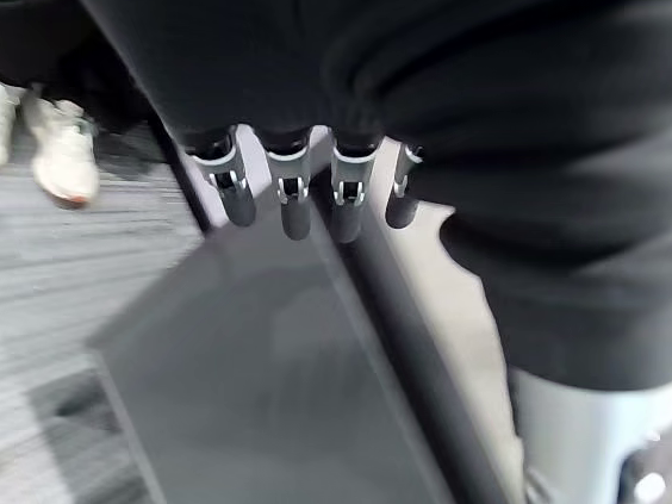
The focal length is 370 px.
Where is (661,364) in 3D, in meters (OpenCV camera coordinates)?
(0.068, 0.024, 0.077)

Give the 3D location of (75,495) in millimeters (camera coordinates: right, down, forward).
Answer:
(-383, 358, 510)

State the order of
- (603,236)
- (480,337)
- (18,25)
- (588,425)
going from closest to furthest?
(603,236) < (588,425) < (480,337) < (18,25)

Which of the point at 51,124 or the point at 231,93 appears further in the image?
the point at 51,124

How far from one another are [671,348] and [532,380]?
30 millimetres

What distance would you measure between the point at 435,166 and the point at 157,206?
33.70 inches

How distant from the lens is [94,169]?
28.11 inches

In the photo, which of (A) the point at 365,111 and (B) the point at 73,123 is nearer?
(A) the point at 365,111

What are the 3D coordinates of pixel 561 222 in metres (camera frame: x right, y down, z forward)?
(0.039, -0.005, 0.066)

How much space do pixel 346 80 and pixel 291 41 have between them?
0.036 feet

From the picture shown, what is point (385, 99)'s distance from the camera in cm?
6.7

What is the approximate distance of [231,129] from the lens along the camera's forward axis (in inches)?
4.10

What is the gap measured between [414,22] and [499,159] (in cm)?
2.6

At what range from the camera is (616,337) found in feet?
0.251

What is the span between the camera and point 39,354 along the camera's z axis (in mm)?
551

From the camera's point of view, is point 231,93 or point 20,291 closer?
point 231,93

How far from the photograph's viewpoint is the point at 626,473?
9.3 cm

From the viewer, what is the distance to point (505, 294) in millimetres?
80

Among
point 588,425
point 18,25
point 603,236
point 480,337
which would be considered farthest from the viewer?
point 18,25

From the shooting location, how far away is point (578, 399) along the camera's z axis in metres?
0.089

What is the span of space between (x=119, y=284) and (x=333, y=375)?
23.31 inches

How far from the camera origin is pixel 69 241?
25.64 inches

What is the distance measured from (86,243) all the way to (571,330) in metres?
0.780
